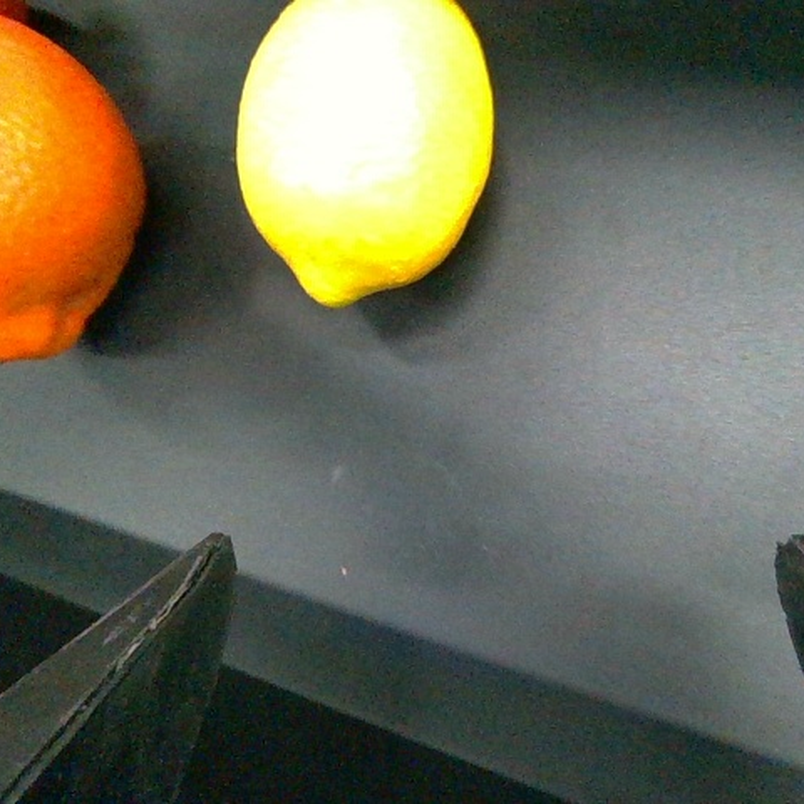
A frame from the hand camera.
> Would a straight-line move of 7 centimeters from the gripper's fingertips be too short to reach the orange at (10, 186)?
Options: Yes | No
Yes
> In the camera view, which horizontal direction from the gripper is the lemon at (365, 141) in?
Options: right | left
left
> Is 15 centimeters forward too far, in the sense that the gripper's fingertips would go past the lemon at (365, 141)?
Options: Yes | No
Yes
